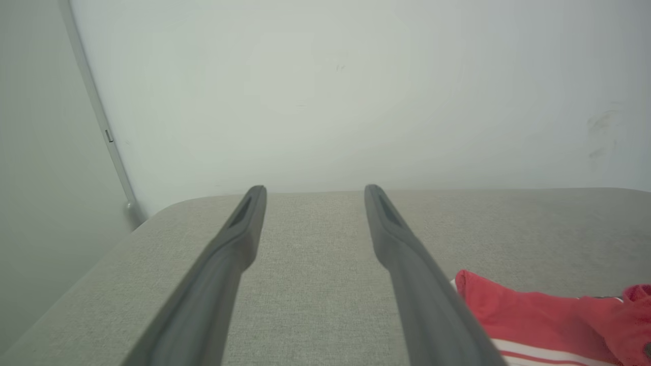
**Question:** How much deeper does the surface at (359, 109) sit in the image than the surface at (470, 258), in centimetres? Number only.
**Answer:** 34.3

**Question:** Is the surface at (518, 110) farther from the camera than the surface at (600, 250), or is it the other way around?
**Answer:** surface at (518, 110)

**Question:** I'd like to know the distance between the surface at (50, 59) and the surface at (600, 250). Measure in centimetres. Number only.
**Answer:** 109.2

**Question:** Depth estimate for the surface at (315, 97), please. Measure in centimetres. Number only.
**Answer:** 65.5

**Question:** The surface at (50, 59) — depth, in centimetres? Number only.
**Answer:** 53.4

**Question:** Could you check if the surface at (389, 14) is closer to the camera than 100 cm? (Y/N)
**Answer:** Y.

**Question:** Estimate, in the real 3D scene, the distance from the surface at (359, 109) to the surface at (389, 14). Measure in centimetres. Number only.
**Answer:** 22.6

